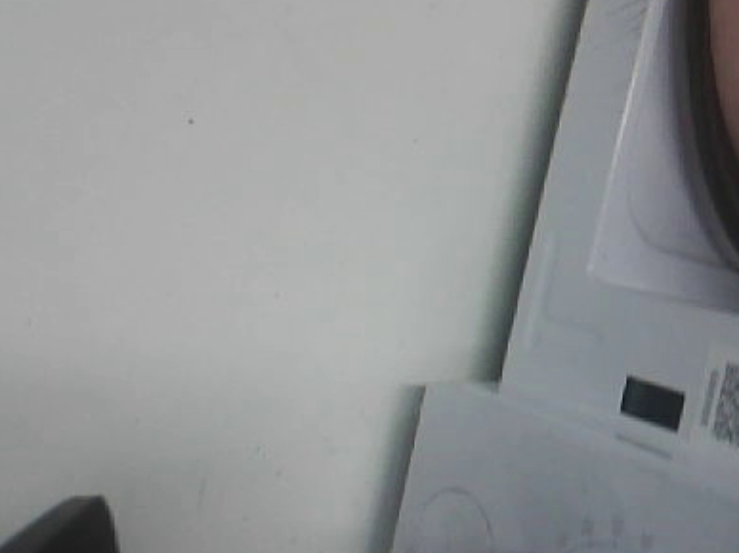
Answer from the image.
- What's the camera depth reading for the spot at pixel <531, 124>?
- approx. 34.2 cm
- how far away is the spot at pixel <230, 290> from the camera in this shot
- approx. 28.6 cm
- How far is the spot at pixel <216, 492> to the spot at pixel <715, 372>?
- approx. 15.4 cm
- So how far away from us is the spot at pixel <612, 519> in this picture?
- approx. 25.3 cm
